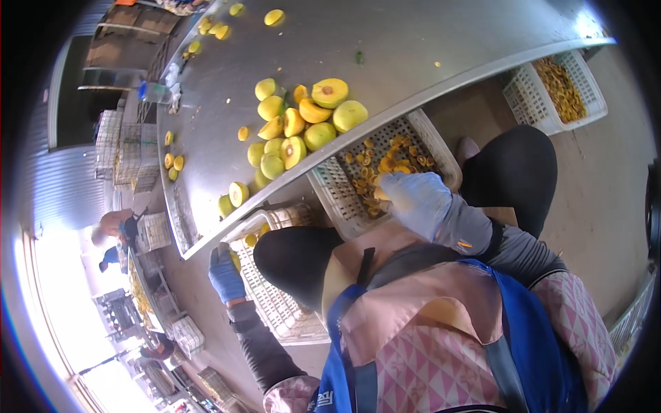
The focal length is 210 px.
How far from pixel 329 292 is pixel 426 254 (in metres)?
0.213

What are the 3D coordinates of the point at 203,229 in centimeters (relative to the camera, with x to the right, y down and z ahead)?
(-48.4, 6.3, 63.7)

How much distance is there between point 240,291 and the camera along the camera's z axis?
1.261 feet

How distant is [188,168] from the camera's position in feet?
2.153

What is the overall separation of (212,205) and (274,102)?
397 millimetres

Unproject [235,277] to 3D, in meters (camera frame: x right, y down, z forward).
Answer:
(-0.216, 0.135, 0.383)

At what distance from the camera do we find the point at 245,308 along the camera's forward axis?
377 millimetres

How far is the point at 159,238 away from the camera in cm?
156.3

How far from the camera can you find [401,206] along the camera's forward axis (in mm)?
291

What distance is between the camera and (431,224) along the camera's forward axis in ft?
0.876

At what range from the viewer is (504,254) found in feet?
0.742

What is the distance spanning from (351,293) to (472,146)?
61.6cm

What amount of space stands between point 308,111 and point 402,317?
37.3 centimetres

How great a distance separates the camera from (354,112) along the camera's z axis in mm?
354

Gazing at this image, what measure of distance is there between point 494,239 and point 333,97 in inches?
14.33

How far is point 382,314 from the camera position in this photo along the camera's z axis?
0.724 feet

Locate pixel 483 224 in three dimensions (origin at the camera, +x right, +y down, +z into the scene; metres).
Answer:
(0.200, 0.017, 0.247)

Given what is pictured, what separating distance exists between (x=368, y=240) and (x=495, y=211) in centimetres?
29.8
